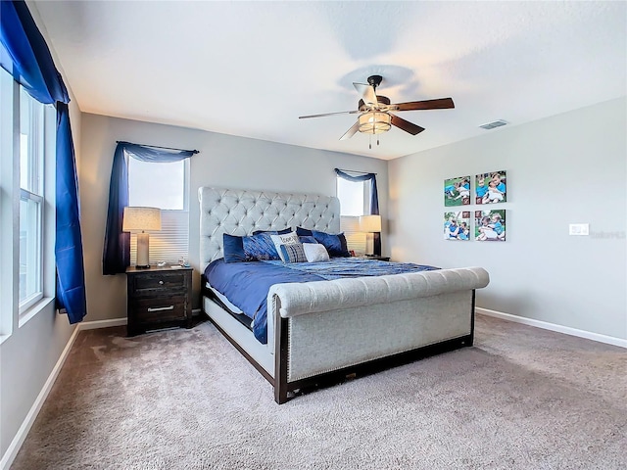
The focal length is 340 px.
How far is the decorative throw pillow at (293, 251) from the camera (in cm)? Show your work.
Edges: (280, 252), (304, 252)
Real span ≈ 29.3 cm
Span in pixels = 304 - 280 = 24 px
Distance from the camera = focal length × real span / span in pixels = 340 × 29.3 / 24 = 415.1 cm
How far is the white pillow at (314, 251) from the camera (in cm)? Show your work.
Edges: (304, 252), (327, 252)
Real span ≈ 29.3 cm
Span in pixels = 327 - 304 = 23 px
Distance from the camera = focal length × real span / span in pixels = 340 × 29.3 / 23 = 433.1 cm
